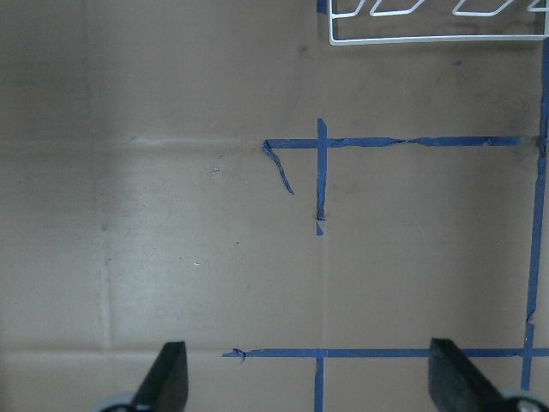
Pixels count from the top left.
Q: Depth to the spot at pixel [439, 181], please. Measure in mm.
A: 437mm
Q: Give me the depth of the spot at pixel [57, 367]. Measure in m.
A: 0.473m
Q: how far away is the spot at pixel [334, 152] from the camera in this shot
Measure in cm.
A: 43.6cm
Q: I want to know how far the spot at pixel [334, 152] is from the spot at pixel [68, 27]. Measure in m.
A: 0.317m
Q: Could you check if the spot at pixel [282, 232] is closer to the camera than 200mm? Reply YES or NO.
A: NO
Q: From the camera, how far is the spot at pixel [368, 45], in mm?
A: 422mm
